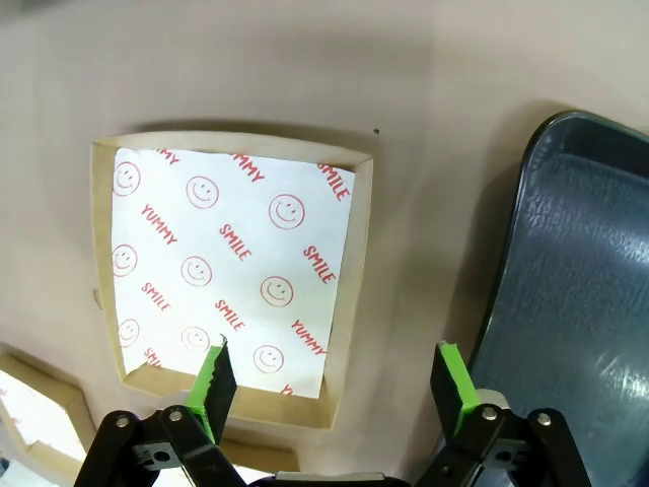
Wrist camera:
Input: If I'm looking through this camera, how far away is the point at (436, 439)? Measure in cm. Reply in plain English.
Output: About 22.1 cm.
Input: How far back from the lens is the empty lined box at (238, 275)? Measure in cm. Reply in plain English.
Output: The camera is 19.3 cm from the empty lined box at (238, 275).
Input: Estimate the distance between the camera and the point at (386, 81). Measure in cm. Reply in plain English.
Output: The depth is 15.4 cm.
